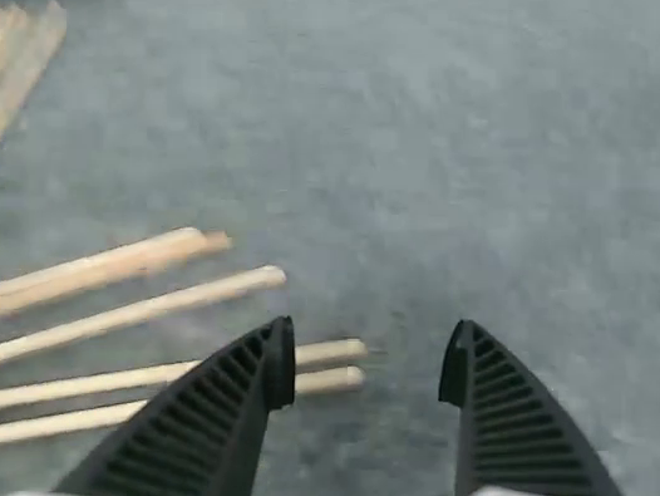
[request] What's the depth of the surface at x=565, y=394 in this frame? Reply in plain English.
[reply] Its depth is about 201 millimetres.
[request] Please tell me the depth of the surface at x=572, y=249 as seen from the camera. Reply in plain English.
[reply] Around 232 millimetres.
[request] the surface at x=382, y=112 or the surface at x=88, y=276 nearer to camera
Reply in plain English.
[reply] The surface at x=88, y=276 is closer to the camera.
